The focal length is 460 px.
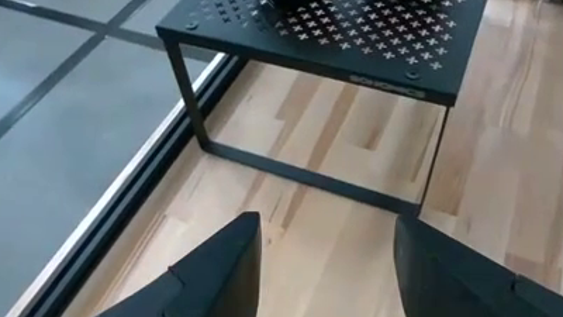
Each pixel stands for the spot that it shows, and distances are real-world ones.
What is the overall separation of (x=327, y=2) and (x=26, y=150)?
1638 mm

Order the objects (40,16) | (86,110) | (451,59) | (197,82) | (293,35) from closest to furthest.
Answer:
(451,59), (293,35), (197,82), (86,110), (40,16)

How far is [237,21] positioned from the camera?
0.348 m

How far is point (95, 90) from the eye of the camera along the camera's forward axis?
6.027 feet

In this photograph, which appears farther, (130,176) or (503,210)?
(130,176)

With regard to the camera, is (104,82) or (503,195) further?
(104,82)

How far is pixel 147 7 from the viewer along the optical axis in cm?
218.0

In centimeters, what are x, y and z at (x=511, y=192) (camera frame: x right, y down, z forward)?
(20.9, 3.1, 40.7)

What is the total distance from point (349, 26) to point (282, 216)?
0.179m

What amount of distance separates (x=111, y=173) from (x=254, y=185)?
1236 millimetres

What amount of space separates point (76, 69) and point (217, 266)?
2.081 m

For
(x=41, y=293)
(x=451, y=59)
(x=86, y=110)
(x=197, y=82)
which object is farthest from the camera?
(x=86, y=110)

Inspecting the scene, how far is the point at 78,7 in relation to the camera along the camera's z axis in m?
2.232

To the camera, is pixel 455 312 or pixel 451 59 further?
pixel 451 59

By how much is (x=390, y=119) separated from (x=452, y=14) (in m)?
0.162

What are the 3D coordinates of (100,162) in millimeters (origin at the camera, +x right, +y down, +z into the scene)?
(-625, 14, 1593)

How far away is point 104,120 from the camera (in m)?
1.724

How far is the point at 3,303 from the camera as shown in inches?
51.16

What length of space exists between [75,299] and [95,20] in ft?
6.743

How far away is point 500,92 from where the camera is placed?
1.586ft

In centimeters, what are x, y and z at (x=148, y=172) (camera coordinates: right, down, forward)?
(-12.8, 1.4, 44.4)

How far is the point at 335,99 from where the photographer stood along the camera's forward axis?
19.80 inches

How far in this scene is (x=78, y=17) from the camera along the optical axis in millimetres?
2183
